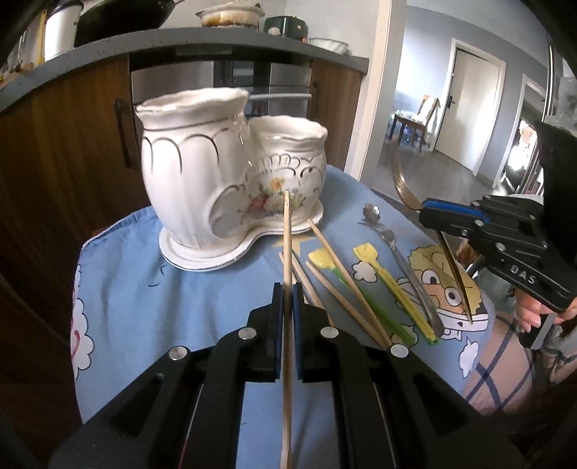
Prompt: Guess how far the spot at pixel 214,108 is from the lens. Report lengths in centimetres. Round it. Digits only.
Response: 11

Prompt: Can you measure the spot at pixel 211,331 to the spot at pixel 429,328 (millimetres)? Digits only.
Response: 194

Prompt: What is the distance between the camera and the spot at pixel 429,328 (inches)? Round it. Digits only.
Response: 6

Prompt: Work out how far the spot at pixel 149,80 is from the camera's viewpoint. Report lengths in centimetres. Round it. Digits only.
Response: 31

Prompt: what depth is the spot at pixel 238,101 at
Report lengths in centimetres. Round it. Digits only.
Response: 12

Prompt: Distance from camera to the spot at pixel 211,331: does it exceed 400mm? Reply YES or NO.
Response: NO.

